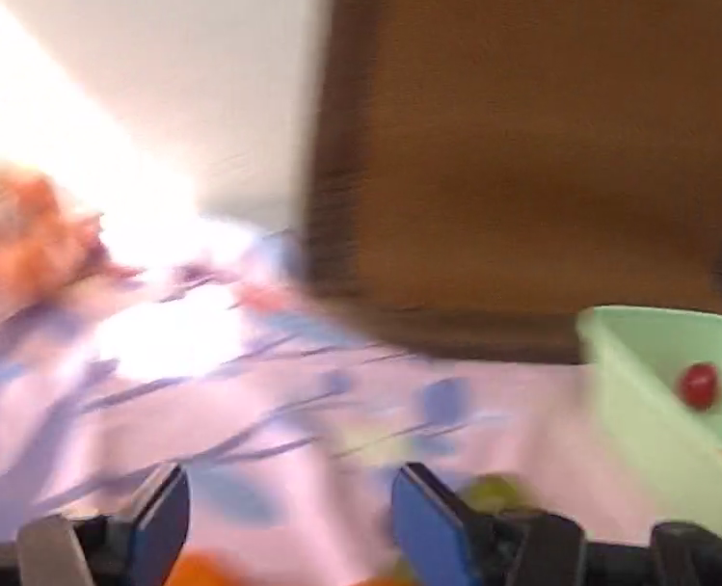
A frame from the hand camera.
Q1. Is point (x=394, y=386) more remote from the camera than point (x=706, y=512)?
a. Yes
b. No
A1. a

Q2. distance from camera to point (x=391, y=367)?
a. 70 cm
b. 38 cm
c. 235 cm
d. 128 cm
A2. b

Q3. What's the depth to point (x=402, y=359)?
a. 22 cm
b. 71 cm
c. 39 cm
d. 12 cm
A3. c

Q4. Distance of point (x=387, y=110) from the lens?
a. 43 cm
b. 10 cm
c. 21 cm
A4. a

Q5. Is point (x=480, y=278) in front of point (x=598, y=380), as seen from the camera?
a. No
b. Yes
A5. a

